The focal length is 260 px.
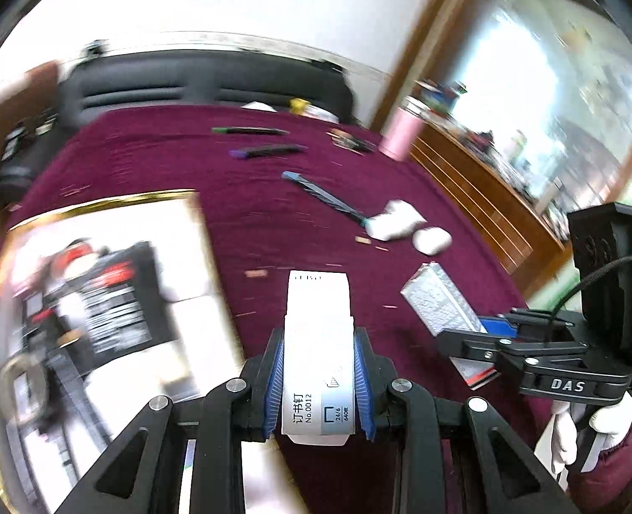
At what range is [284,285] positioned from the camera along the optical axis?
25.9cm

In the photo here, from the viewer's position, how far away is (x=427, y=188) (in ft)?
1.94

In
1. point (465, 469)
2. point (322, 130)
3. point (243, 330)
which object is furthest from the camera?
point (322, 130)

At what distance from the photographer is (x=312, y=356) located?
100mm

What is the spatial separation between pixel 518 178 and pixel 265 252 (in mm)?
1090

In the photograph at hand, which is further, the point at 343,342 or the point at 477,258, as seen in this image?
the point at 477,258

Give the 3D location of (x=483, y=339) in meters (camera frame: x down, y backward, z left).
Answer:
(0.052, -0.135, -0.108)

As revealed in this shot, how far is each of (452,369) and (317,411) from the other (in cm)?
23.0

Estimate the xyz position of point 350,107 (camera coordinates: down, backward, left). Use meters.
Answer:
(-0.980, -1.483, -0.223)

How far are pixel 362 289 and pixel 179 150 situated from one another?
366mm

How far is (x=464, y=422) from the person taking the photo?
5.8 cm

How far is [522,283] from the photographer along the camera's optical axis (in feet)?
2.67

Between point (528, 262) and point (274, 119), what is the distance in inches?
40.80

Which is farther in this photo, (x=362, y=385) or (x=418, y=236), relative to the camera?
(x=418, y=236)

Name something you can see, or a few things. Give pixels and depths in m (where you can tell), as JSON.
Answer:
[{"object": "open box", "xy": [103, 306]}, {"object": "staple box", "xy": [318, 349], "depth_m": 0.102}]

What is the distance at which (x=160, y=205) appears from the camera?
230 millimetres

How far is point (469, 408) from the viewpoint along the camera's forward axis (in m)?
0.06

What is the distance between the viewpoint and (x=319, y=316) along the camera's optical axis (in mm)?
108
